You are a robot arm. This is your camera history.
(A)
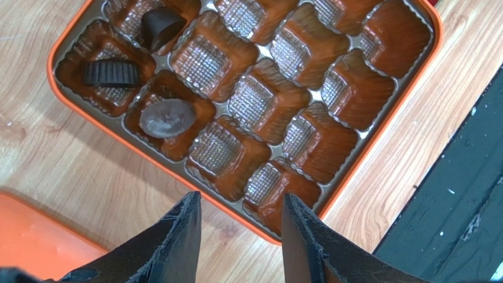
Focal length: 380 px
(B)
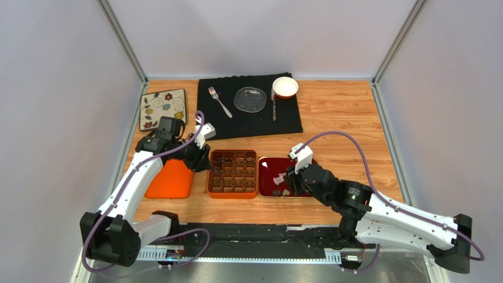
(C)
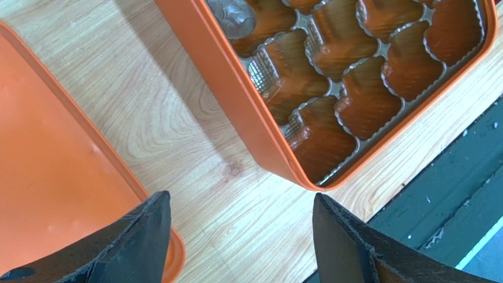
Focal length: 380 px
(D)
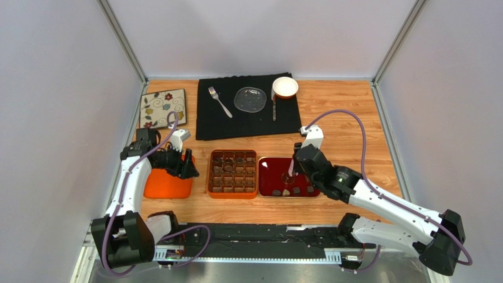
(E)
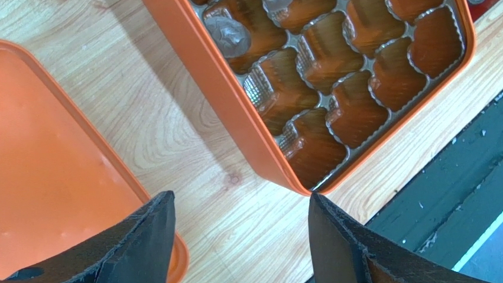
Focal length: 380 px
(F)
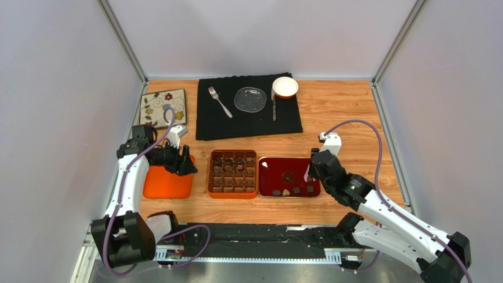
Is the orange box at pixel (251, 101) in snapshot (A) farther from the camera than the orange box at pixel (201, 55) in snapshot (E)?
yes
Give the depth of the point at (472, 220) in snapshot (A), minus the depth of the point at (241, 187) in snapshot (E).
5.8 cm
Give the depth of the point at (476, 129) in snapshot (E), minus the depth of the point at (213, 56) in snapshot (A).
13.7 cm
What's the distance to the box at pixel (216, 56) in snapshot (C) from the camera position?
19.8 cm
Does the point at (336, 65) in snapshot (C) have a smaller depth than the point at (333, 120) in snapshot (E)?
yes
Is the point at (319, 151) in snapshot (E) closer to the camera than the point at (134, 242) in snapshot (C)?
no
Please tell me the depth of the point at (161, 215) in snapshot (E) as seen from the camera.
12.2 cm
